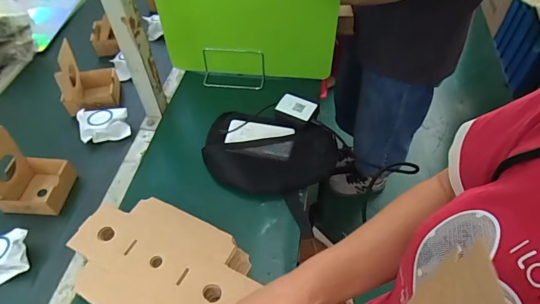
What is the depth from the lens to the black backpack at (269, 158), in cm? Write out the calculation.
Opposite edges: (201, 149), (334, 168)
Actual size across the line of sight ≈ 27.6 cm
Apparent size = √((334 - 201)² + (168 - 149)²) = 134 px
Focal length ≈ 370 px
Distance = focal length × actual size / apparent size = 370 × 27.6 / 134 = 76.2 cm
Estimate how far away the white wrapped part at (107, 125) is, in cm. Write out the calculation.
Opposite edges: (79, 131), (130, 126)
Actual size across the line of sight ≈ 11.4 cm
Apparent size = √((130 - 79)² + (131 - 126)²) = 51 px
Distance = focal length × actual size / apparent size = 370 × 11.4 / 51 = 82.7 cm
